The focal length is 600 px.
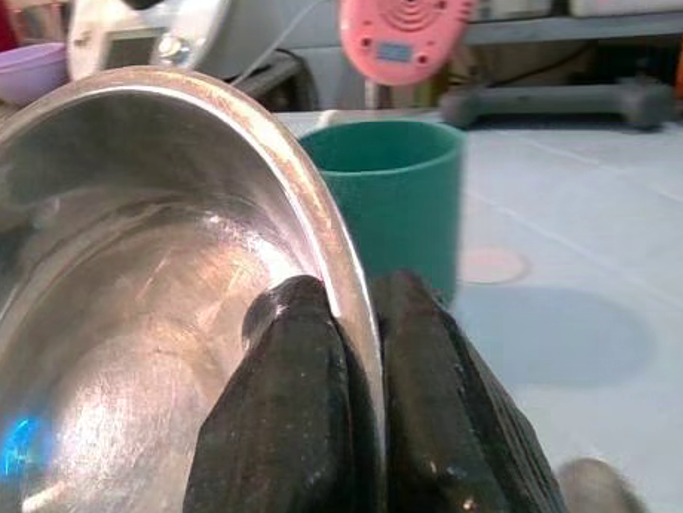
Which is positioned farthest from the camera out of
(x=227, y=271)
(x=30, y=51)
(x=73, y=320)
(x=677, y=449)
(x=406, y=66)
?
(x=30, y=51)

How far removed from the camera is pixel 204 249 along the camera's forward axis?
142 millimetres

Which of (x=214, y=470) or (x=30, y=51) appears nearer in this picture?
(x=214, y=470)

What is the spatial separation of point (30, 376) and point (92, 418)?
0.029 metres

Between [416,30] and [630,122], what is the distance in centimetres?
22.3

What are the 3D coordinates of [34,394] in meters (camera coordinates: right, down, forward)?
(-0.085, 0.038, 0.160)

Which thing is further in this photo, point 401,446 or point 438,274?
point 438,274

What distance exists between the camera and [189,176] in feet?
0.449

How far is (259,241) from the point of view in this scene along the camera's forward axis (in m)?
0.129

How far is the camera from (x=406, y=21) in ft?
2.020

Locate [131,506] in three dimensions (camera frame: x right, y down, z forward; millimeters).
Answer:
(-47, 56, 129)

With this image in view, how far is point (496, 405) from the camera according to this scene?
6.6 cm

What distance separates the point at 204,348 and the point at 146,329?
0.078 feet

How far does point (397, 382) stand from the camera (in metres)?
0.069

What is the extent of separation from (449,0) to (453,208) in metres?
0.427

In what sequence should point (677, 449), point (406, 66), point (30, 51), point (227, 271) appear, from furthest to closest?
point (30, 51), point (406, 66), point (677, 449), point (227, 271)

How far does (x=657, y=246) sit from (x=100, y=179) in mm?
320

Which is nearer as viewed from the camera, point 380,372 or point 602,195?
point 380,372

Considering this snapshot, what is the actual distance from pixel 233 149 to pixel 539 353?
0.675ft

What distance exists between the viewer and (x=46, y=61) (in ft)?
3.005

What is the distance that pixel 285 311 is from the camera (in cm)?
7.8

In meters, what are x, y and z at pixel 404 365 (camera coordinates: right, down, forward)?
(0.007, 0.013, 0.070)

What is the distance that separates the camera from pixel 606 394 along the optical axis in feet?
0.807
